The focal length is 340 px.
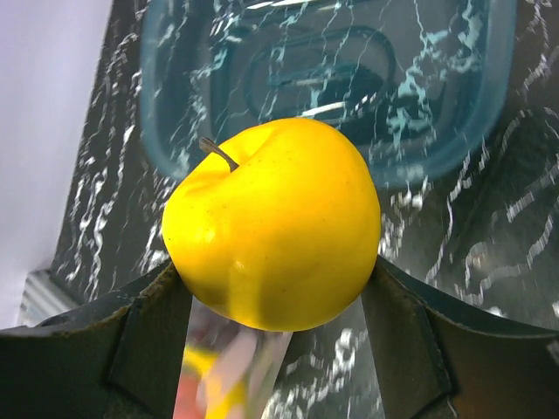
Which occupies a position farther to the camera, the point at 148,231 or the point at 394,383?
the point at 148,231

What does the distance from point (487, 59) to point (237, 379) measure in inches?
14.19

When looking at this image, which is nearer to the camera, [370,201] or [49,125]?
[370,201]

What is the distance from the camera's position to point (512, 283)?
0.991 feet

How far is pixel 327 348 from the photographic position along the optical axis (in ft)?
1.260

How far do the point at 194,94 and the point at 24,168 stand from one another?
35.6cm

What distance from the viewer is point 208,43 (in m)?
0.452

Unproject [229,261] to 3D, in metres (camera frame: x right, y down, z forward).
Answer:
(-0.016, 0.014, 0.099)

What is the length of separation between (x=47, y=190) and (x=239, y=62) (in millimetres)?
452

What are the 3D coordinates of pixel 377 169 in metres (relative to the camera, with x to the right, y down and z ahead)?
(0.098, -0.045, 0.354)

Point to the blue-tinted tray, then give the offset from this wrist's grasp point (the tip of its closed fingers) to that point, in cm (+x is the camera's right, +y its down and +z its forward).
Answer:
[437, 148], offset (15.0, -8.1, 17.8)

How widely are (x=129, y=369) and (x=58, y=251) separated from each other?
658 mm

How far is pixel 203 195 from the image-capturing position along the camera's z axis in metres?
0.106

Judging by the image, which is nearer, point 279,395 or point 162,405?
point 162,405

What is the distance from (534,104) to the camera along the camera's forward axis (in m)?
0.292

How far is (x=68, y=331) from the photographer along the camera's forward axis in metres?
0.066

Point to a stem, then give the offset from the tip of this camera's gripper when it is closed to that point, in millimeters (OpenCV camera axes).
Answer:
(218, 153), offset (-21, -41, -28)

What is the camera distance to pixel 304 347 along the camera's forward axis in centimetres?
39.7

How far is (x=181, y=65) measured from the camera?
0.474 metres
